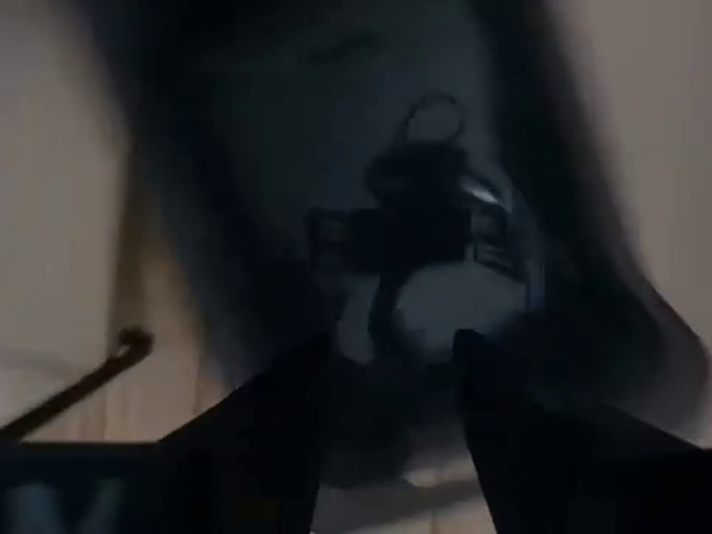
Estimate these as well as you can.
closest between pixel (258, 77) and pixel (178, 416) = Pixel (258, 77).
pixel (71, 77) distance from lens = 0.218 m.
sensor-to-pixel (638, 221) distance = 0.255 m.
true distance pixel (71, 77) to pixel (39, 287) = 0.101 m.
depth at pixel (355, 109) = 0.245 m.
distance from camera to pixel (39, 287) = 0.235 m.
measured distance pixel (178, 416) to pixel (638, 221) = 0.285 m.
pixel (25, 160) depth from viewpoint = 0.226 m.
